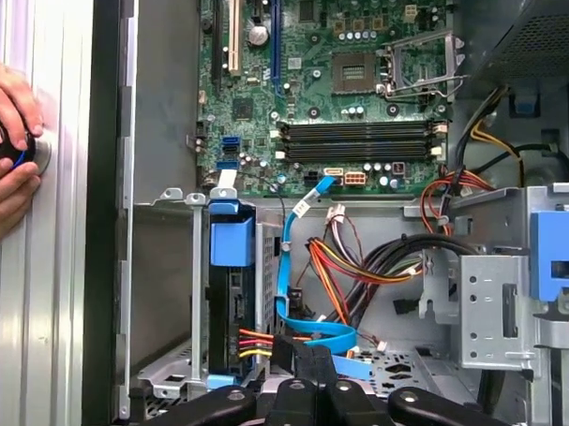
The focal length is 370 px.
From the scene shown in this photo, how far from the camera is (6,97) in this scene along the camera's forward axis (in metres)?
0.397

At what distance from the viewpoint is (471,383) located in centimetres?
27.3

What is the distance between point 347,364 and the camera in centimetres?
16.7

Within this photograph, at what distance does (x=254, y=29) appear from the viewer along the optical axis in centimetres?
36.8

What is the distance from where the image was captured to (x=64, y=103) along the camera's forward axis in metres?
0.430

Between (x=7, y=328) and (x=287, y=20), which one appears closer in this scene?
(x=287, y=20)

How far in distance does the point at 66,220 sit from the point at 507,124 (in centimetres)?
47.3

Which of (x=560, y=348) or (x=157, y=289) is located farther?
(x=157, y=289)

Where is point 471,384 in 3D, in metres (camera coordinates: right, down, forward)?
(0.140, 0.129, 0.273)

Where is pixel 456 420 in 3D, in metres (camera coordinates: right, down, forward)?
(0.044, 0.054, 0.093)

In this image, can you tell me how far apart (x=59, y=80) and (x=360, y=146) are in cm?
35.6

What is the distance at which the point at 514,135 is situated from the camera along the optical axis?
1.118 ft

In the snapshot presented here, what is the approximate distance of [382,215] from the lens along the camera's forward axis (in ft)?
1.165

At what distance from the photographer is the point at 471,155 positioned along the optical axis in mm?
344

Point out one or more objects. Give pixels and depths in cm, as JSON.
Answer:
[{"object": "ribbed metal table", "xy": [52, 317], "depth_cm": 41.7}, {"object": "disk", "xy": [232, 242], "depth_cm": 22.4}, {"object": "motherboard", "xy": [334, 84], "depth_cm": 35.8}]

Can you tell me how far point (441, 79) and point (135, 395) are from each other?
33.5cm

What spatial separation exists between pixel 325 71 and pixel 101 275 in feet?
0.888

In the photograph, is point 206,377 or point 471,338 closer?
point 471,338
